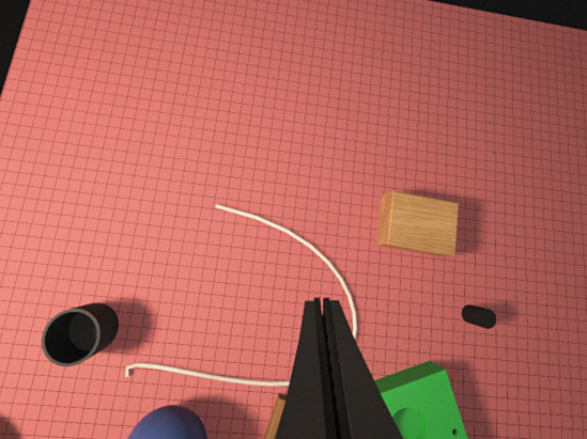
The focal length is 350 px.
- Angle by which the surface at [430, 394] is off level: 0 deg
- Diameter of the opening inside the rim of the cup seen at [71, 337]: 4.0 centimetres
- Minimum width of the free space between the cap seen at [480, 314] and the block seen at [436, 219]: 5.8 centimetres
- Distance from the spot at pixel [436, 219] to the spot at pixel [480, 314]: 10.2 centimetres
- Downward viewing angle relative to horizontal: 82 deg
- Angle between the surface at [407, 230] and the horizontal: 0 deg
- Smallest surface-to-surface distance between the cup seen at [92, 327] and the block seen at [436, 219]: 26.5 centimetres
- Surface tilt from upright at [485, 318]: 89 deg
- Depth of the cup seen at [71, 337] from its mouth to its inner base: 3.8 centimetres
